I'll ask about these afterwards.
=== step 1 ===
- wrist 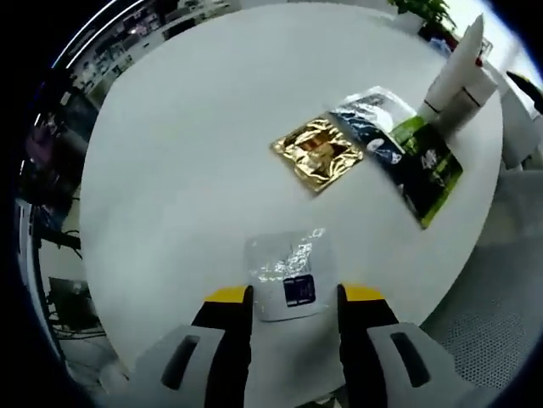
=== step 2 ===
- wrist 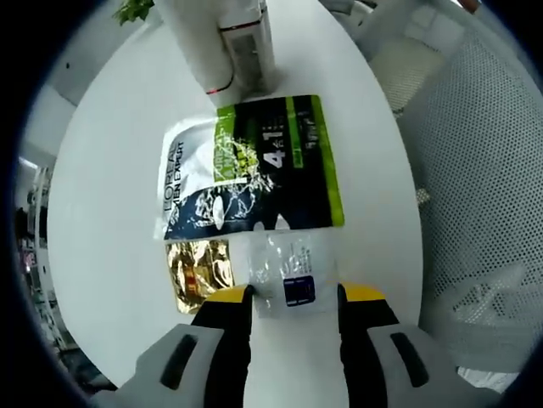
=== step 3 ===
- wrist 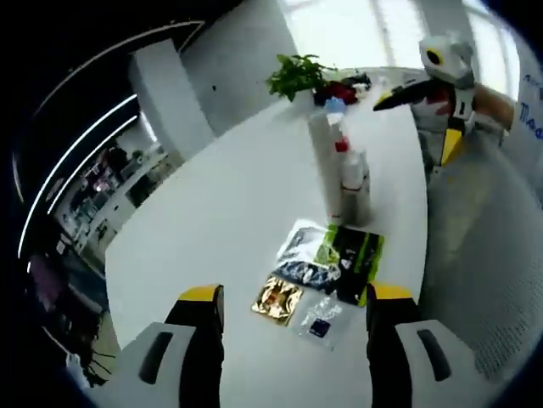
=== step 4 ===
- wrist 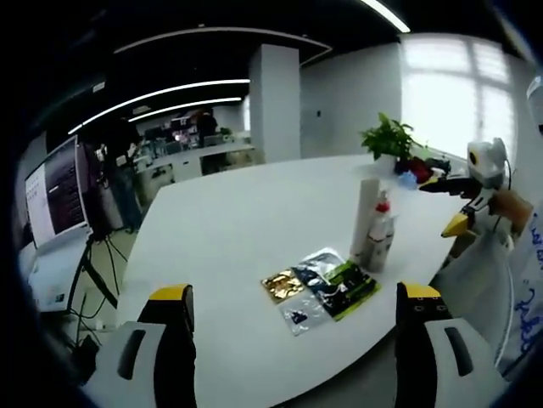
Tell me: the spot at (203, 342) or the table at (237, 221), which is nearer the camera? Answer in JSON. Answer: {"estimate": "spot at (203, 342)"}
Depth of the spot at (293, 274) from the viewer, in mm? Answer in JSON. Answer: {"estimate_mm": 342}
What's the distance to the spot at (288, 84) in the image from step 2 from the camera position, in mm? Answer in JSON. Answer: {"estimate_mm": 148}
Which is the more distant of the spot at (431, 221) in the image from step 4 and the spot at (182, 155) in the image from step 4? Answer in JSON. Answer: {"estimate": "spot at (182, 155) in the image from step 4"}
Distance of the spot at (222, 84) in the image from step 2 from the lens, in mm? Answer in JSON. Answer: {"estimate_mm": 109}
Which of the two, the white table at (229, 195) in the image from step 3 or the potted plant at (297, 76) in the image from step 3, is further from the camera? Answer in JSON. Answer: {"estimate": "potted plant"}
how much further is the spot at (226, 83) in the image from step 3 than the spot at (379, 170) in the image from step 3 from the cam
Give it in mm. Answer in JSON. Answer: {"estimate_mm": 1835}
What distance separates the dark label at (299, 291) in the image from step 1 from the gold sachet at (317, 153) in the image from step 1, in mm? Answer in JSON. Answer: {"estimate_mm": 115}
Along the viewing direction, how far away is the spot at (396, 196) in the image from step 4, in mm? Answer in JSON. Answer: {"estimate_mm": 681}
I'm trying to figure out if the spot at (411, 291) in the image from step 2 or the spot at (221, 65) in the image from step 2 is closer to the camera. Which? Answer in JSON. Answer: {"estimate": "spot at (221, 65) in the image from step 2"}
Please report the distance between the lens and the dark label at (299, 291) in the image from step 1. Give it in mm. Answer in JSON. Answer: {"estimate_mm": 122}
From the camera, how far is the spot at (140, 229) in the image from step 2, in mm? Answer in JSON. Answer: {"estimate_mm": 135}
